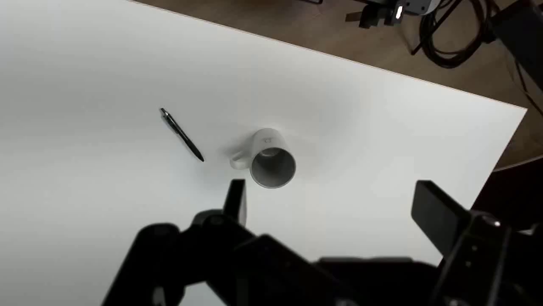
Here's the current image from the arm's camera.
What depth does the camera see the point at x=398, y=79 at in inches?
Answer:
25.6in
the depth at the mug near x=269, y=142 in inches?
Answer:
22.4in
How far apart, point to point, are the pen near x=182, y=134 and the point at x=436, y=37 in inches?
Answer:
55.2in
